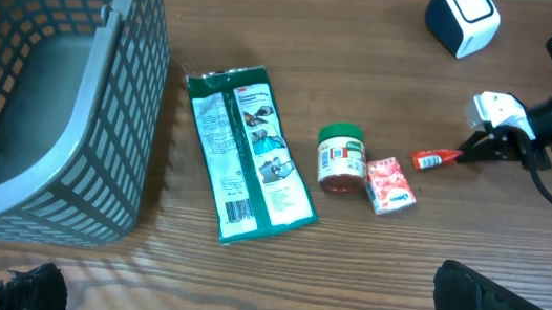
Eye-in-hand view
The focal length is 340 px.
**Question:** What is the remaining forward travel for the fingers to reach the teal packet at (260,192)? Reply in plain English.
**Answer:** The fingertips would draw level with the teal packet after a forward move of 34.7 centimeters.

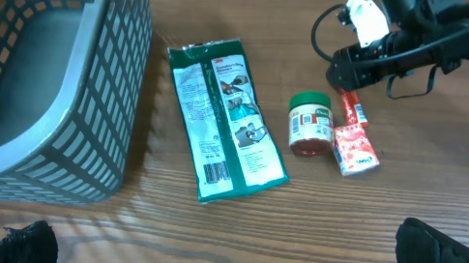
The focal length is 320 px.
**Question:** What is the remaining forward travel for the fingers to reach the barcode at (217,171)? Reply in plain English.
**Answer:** The fingertips would draw level with the barcode at (217,171) after a forward move of 32.5 centimeters.

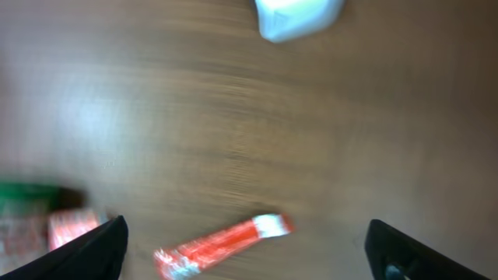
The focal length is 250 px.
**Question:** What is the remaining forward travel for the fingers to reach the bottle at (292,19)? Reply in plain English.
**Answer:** The fingertips would draw level with the bottle at (292,19) after a forward move of 24.5 centimeters.

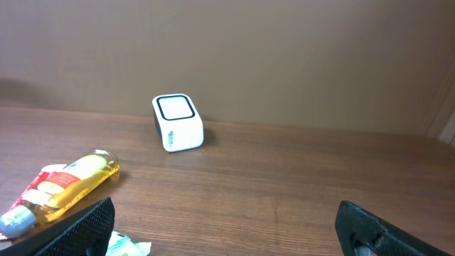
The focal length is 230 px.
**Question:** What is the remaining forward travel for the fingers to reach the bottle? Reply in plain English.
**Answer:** The fingertips would draw level with the bottle after a forward move of 16.2 centimeters.

